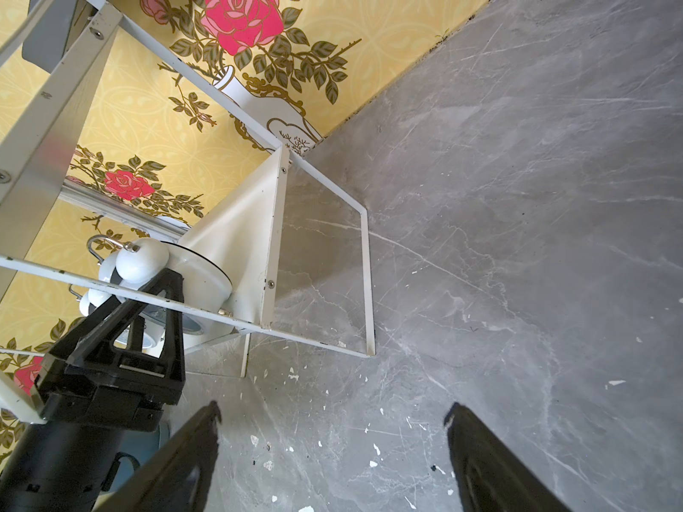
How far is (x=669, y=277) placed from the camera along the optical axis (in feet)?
0.714

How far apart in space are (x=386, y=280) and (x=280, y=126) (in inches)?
17.45

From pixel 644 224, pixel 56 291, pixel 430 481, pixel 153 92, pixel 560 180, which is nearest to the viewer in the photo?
pixel 644 224

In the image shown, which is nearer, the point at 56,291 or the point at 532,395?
the point at 532,395

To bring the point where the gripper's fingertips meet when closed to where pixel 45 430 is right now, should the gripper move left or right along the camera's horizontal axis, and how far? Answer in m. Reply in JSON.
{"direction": "left", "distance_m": 0.176}

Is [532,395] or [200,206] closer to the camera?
[532,395]

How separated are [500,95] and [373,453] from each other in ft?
1.366

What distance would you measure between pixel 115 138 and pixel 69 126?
56.3cm

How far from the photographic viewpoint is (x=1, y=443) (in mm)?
546

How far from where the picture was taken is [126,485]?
2.45 inches

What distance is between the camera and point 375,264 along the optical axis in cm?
39.9

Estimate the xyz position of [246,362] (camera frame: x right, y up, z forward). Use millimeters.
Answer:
(-173, -181, 513)

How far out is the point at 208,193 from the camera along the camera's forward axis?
79.3 centimetres

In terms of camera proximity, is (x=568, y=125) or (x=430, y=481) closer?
(x=430, y=481)

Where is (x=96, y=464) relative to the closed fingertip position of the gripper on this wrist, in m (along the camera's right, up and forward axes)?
(-0.150, -0.070, 0.077)

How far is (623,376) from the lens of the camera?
21.5cm

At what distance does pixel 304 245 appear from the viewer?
1.717 feet

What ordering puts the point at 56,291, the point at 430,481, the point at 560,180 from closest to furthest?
the point at 430,481
the point at 560,180
the point at 56,291

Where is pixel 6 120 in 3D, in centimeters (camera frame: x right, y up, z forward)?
(-66.1, 24.8, 53.6)

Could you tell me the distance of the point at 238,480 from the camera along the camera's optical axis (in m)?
0.424

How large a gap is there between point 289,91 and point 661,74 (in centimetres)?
51.6

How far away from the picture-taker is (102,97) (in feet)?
1.832

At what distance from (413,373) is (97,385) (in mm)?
272

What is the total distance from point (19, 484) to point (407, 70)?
24.72 inches

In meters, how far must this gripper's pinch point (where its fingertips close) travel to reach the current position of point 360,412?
0.270

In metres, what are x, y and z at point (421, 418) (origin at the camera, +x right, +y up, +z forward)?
(0.078, -0.151, 0.290)

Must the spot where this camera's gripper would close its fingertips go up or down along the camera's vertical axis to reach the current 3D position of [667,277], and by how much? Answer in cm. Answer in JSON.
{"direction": "up", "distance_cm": 3.7}
